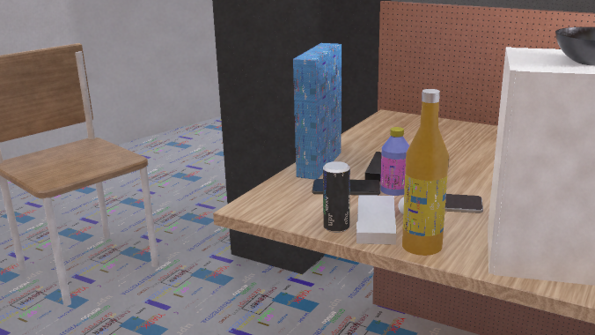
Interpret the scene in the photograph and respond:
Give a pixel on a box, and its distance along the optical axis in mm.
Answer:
[376,219], 1274 mm

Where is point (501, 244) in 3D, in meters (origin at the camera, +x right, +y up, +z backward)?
(0.348, -0.132, -1.091)

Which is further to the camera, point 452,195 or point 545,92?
point 452,195

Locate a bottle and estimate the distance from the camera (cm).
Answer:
(425,182), 113.4 cm

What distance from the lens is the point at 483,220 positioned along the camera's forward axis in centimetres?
131.3

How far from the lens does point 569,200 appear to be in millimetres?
1034

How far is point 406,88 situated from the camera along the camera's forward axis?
200.4 cm

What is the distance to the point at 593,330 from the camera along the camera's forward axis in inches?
76.29

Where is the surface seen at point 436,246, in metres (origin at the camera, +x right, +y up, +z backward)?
(0.256, -0.146, -1.186)

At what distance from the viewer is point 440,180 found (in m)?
1.137

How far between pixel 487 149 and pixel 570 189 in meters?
0.688

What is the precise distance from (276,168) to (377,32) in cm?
78.5

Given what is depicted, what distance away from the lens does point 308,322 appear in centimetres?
225.3

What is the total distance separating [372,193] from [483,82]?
0.644 metres

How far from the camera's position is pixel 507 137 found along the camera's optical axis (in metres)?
1.027

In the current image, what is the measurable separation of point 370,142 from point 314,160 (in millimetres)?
309

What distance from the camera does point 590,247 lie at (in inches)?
41.45
